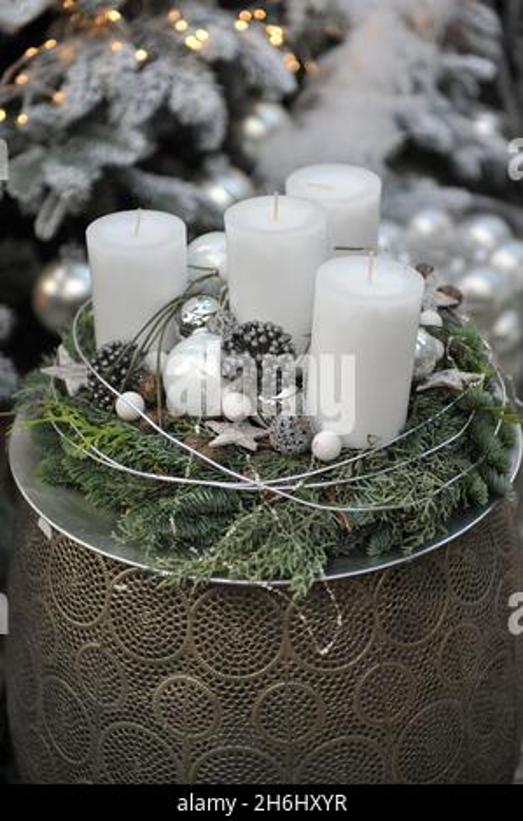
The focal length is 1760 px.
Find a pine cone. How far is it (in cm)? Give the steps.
Position in the image: (112, 372)
Edges: (100, 407), (125, 343)
Size in the image = √((125 - 100)² + (407 - 343)²) = 69 px
True size ≈ 4.7 cm
Depth = focal length · true size / size in the image = 1760 · 4.7 / 69 = 119.9 cm
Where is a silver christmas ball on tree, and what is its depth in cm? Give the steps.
Position in the image: (62, 290)
Edges: (46, 327), (77, 252)
Size in the image = √((77 - 46)² + (327 - 252)²) = 81 px
True size ≈ 7.7 cm
Depth = focal length · true size / size in the image = 1760 · 7.7 / 81 = 167.3 cm
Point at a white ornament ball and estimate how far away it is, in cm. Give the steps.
Position in the image: (195, 376)
Edges: (189, 414), (200, 331)
Size in the image = √((200 - 189)² + (414 - 331)²) = 84 px
True size ≈ 5.6 cm
Depth = focal length · true size / size in the image = 1760 · 5.6 / 84 = 117.3 cm
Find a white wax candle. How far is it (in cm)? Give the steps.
Position in the image: (362, 348)
Edges: (354, 446), (371, 255)
Size in the image = √((371 - 354)² + (446 - 255)²) = 192 px
True size ≈ 12.4 cm
Depth = focal length · true size / size in the image = 1760 · 12.4 / 192 = 113.7 cm
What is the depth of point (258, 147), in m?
1.829
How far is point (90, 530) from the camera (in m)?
1.134
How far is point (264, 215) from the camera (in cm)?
119.3
